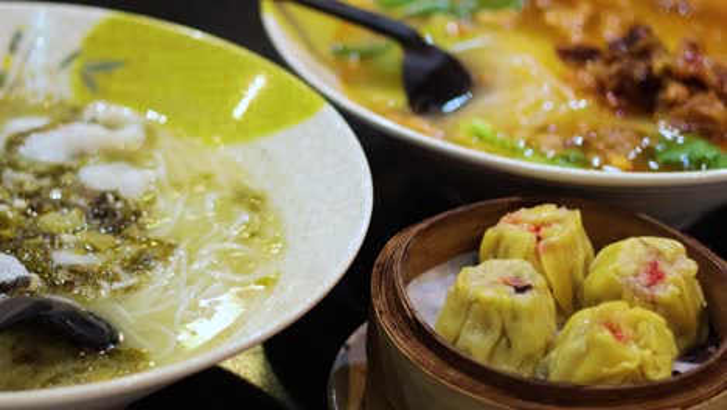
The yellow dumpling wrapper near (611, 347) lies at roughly 42 centimetres from the camera.
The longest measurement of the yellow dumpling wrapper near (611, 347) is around 4 centimetres.
